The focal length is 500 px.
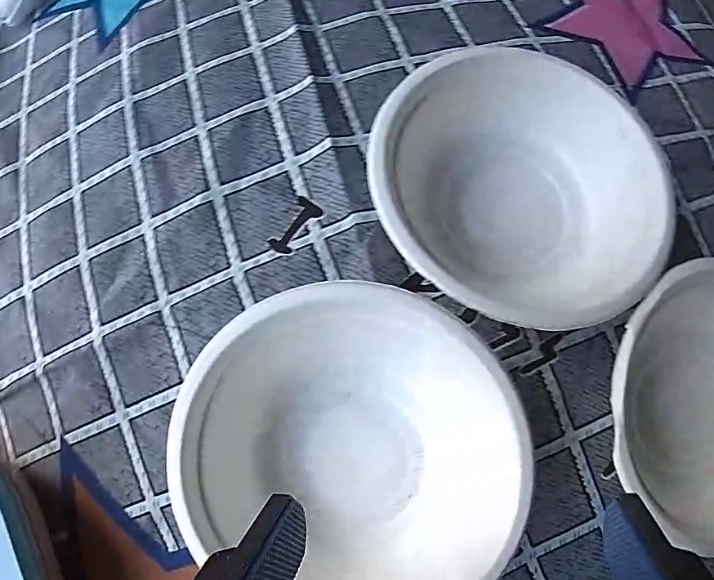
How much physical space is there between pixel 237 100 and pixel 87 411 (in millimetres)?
173

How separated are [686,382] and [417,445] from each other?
13.0 centimetres

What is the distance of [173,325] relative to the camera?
8.81 inches

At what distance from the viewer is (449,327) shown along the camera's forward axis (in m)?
0.169

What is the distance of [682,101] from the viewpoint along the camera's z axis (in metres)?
0.247

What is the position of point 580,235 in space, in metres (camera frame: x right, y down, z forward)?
(0.106, -0.029, 0.224)

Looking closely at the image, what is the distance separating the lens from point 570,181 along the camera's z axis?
0.755 ft

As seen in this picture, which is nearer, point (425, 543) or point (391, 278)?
point (425, 543)

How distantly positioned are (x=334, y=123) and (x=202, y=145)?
0.069 meters

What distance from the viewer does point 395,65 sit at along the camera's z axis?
25.6cm

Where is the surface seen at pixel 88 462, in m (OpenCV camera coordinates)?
(-0.134, 0.075, 0.208)

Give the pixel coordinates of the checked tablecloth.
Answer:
(155, 159)

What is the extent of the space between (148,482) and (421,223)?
0.169 m

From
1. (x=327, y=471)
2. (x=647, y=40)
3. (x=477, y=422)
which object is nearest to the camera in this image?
(x=477, y=422)

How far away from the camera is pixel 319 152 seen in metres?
0.238

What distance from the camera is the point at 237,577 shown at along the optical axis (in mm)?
77

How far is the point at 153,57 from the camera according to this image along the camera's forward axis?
267 millimetres

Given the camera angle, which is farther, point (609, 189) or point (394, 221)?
point (609, 189)
